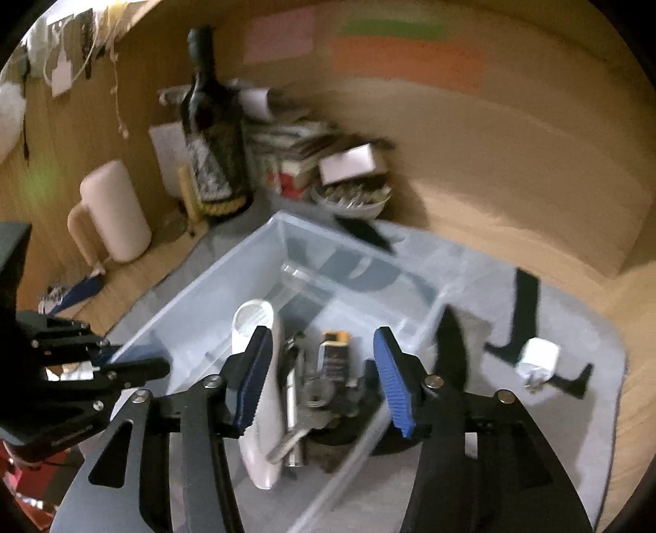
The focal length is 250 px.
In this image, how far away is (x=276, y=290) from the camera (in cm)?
26.2

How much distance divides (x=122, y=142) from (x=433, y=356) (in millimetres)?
514

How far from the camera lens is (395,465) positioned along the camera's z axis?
0.141 meters

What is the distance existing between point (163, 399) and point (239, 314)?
13.2cm

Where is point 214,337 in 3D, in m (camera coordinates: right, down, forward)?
(-0.101, 0.061, 0.216)

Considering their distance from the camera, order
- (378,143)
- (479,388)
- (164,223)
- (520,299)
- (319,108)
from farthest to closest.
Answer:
(164,223)
(319,108)
(378,143)
(520,299)
(479,388)

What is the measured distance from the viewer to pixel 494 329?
0.217m

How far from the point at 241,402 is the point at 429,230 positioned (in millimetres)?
376

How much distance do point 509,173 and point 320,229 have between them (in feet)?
0.886

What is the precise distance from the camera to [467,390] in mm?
178

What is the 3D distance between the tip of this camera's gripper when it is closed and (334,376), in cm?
7.1

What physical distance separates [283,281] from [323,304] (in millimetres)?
52

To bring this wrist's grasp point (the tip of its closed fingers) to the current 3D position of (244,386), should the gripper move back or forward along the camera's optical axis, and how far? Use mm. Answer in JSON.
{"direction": "back", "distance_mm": 54}

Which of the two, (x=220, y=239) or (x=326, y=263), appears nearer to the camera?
(x=326, y=263)

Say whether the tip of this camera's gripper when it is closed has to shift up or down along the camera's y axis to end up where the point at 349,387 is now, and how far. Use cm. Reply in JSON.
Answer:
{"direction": "down", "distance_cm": 5.3}

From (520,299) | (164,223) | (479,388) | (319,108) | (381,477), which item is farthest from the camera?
(164,223)

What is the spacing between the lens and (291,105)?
1.131ft

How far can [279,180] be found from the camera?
0.328 meters

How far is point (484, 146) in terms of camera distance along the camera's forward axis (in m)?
0.248

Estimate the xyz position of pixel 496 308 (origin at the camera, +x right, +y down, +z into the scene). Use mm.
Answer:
(197, 41, 234)

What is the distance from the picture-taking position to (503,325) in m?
0.219

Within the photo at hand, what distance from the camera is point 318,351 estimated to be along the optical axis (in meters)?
0.207

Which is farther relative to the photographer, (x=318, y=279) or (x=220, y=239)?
(x=220, y=239)

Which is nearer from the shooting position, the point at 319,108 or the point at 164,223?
the point at 319,108

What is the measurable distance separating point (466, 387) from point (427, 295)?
9.5 cm

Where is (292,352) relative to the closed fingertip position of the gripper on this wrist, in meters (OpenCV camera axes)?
(-0.024, 0.027, 0.064)

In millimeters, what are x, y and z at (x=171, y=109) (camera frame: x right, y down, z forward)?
(-267, -290, 321)
